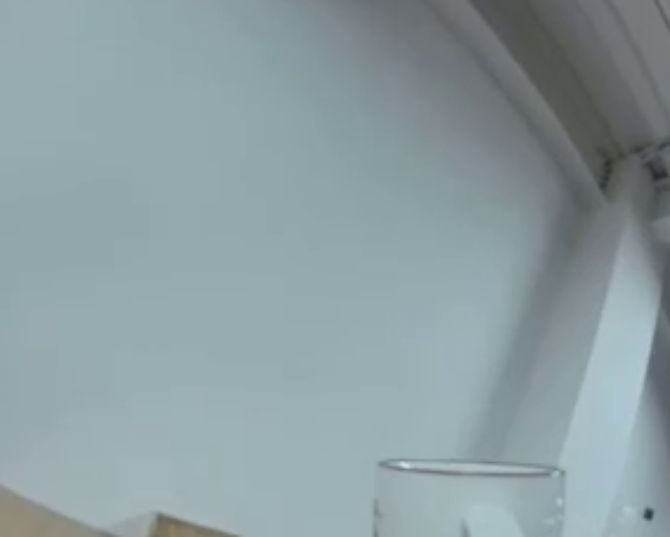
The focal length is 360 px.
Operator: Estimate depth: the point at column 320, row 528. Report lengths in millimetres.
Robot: 766 millimetres.
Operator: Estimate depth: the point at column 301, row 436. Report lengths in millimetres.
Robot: 821 millimetres.
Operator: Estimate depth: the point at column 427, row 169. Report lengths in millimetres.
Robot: 1116 millimetres.
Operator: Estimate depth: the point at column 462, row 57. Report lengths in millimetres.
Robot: 1269 millimetres.
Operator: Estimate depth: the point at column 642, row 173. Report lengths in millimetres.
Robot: 1391 millimetres.
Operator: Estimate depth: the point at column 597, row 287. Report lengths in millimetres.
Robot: 1110 millimetres.
